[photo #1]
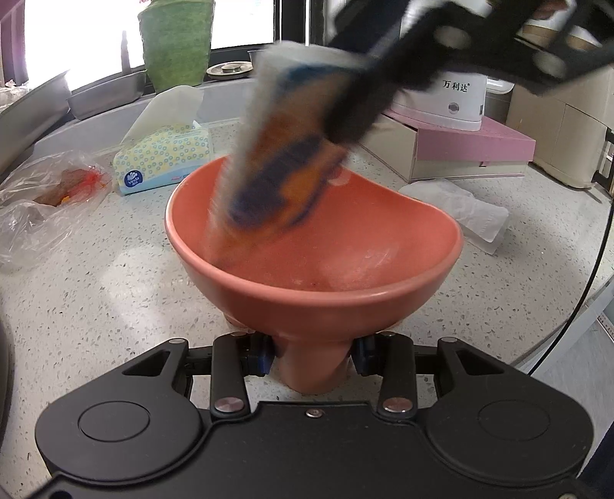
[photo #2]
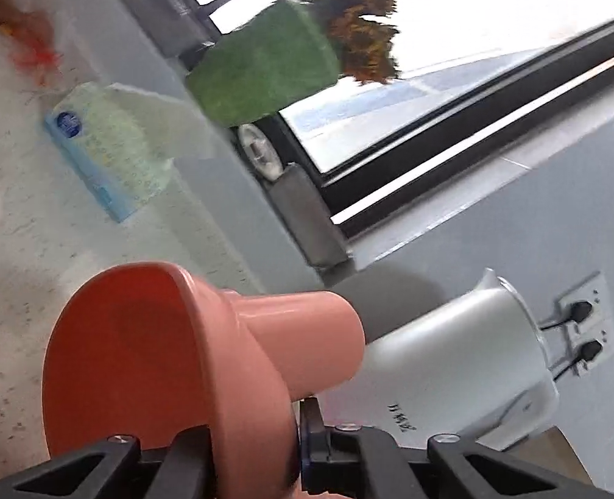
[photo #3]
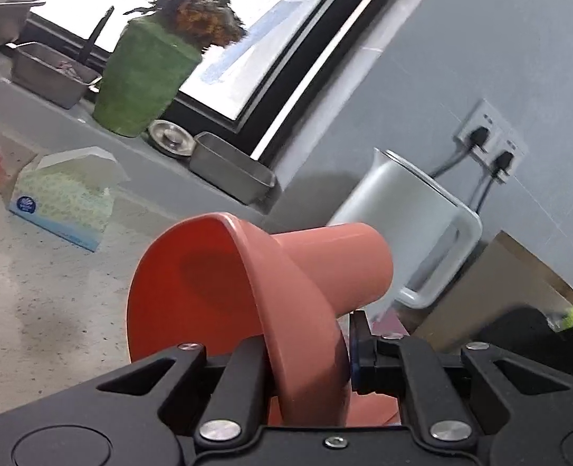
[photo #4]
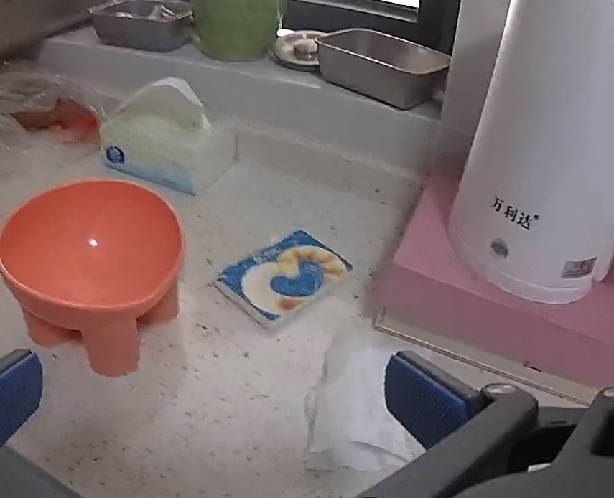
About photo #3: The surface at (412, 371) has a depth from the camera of 79 mm.
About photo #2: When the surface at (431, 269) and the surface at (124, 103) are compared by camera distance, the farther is the surface at (431, 269).
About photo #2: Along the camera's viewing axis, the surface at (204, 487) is 74 mm out.
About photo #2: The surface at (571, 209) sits 497 mm from the camera.
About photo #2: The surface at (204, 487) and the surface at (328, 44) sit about 448 mm from each other.
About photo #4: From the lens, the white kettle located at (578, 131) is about 284 mm away.
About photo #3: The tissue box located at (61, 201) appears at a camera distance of 384 mm.
